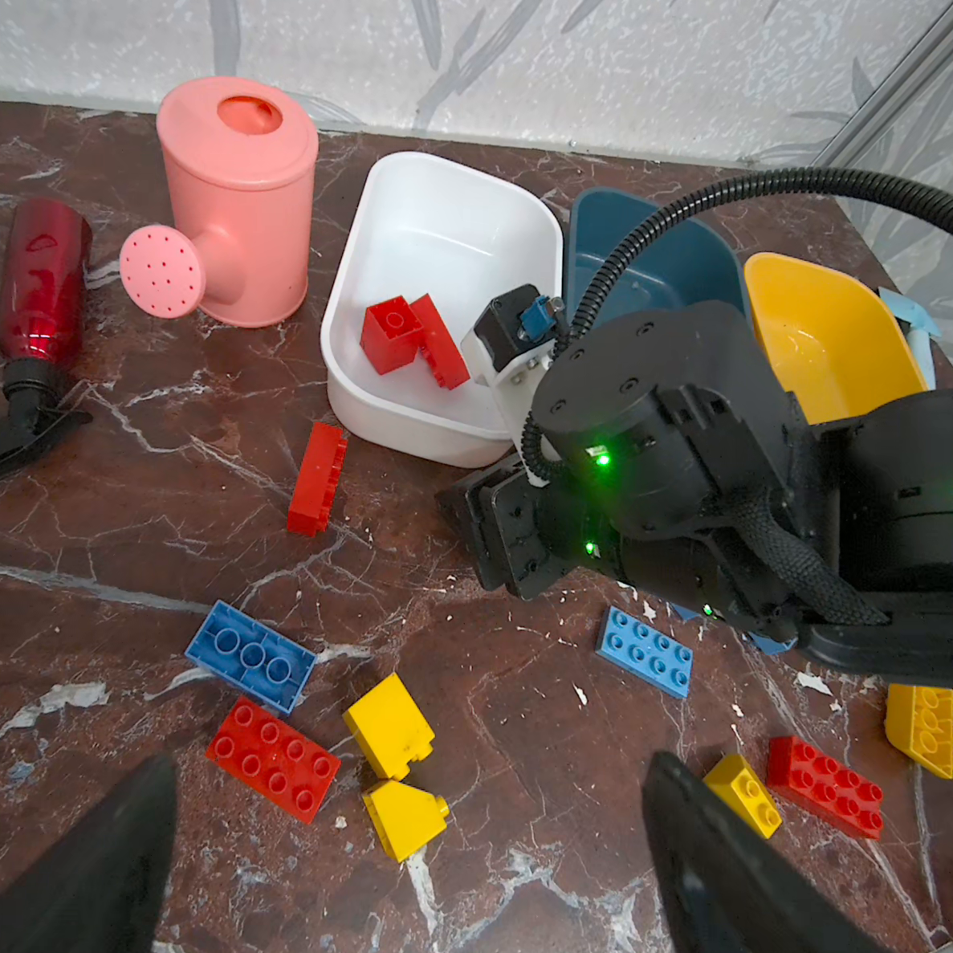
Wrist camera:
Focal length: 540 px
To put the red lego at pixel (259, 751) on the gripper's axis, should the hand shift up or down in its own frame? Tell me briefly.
Move down.
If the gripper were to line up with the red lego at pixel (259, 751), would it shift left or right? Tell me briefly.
Left, no doubt.
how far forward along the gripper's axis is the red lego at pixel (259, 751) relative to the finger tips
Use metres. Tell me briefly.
Approximately 0.131 meters.
